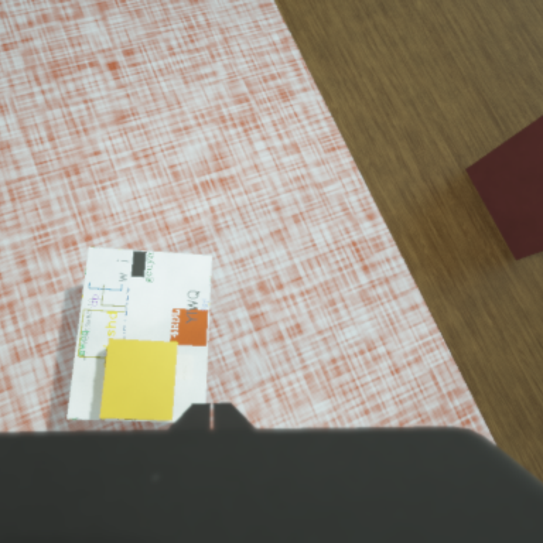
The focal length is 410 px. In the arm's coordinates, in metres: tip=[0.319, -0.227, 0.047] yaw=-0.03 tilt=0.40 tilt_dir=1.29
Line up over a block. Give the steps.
Block: at (139, 379)
Where the gripper would land: (190, 399)
Error right in the picture ≈ -0.029 m
Error up in the picture ≈ 0.012 m
Picture right, in the arm's axes = (cos(yaw), sin(yaw)) = (cos(-0.03), sin(-0.03)) = (1.000, -0.030)
Picture up, in the arm's axes = (-sin(yaw), cos(yaw)) = (0.030, 1.000)
Move = error right × picture right + error up × picture up = -0.029 × (1.000, -0.030) + 0.012 × (0.030, 1.000) = (-0.029, 0.013) m
New position = tip + move = (0.319, -0.227) + (-0.029, 0.013) = (0.290, -0.214) m
Length of the move = √((-0.029)² + 0.013²) = 0.032 m
Lined up before the move (within 0.02 m)? 0.032 ≥ 0.02, so no
